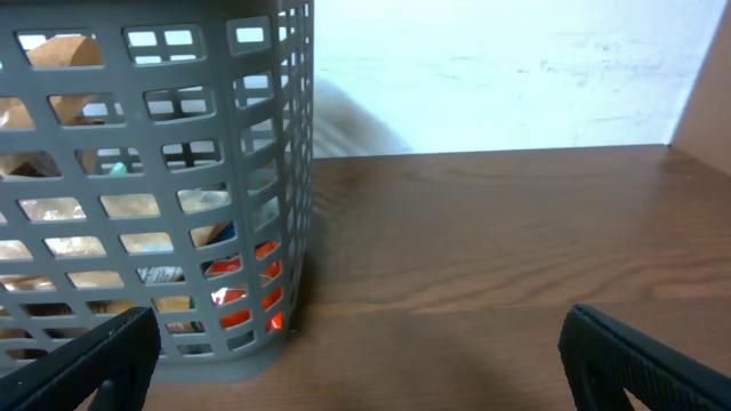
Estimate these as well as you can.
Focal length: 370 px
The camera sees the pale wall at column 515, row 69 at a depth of 0.567 metres.
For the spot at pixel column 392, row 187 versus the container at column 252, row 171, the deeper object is the spot at pixel column 392, row 187.
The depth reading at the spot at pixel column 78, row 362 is 0.066 metres.
